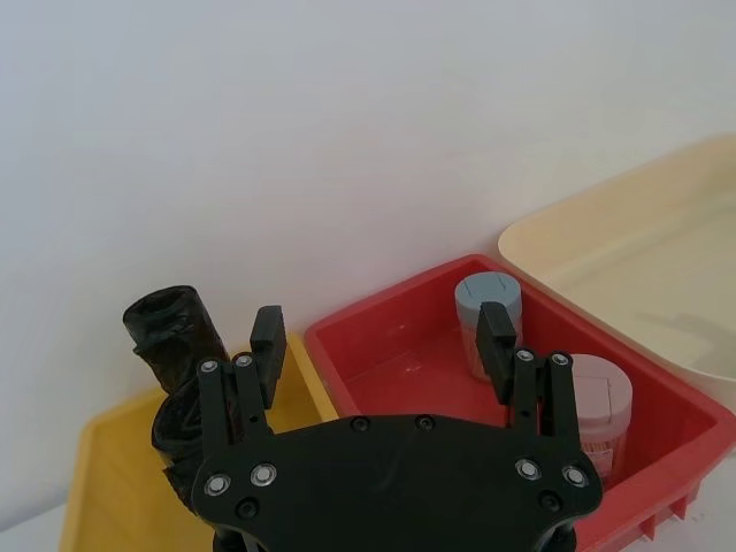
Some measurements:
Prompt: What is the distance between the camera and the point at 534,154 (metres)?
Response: 0.424 metres

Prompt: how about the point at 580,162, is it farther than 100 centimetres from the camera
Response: no

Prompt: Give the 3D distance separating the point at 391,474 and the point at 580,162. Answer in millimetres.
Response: 437 millimetres

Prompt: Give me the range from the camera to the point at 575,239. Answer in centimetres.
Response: 48.3 centimetres

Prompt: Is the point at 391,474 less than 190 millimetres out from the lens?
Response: yes

